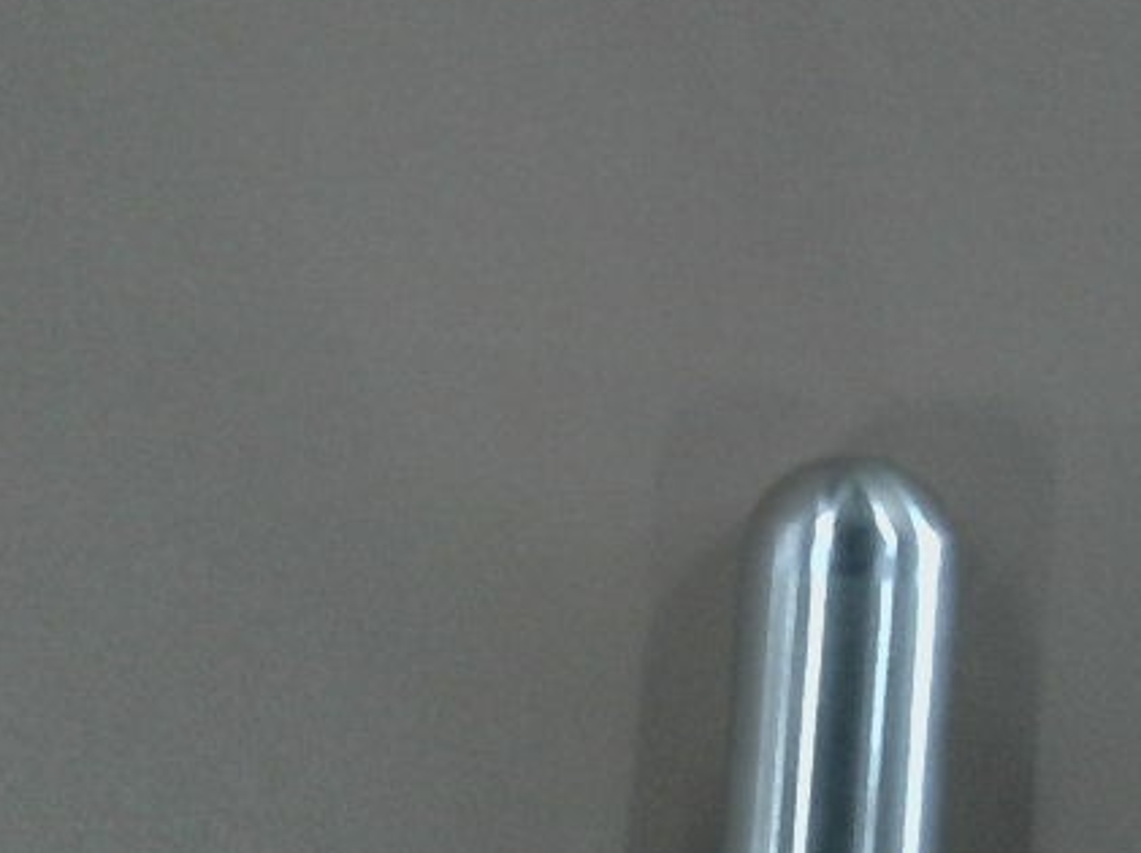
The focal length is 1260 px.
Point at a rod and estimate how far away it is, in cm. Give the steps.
Pixel: (846, 616)
Edge pixels: (734, 801), (937, 815)
Span in the image = √((937 − 734)² + (815 − 801)²) = 203 px
Real span ≈ 2.2 cm
Distance from the camera = focal length × real span / span in the image = 1260 × 2.2 / 203 = 13.7 cm
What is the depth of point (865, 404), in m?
0.15
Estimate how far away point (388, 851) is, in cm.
15.2
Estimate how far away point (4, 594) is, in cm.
15.0
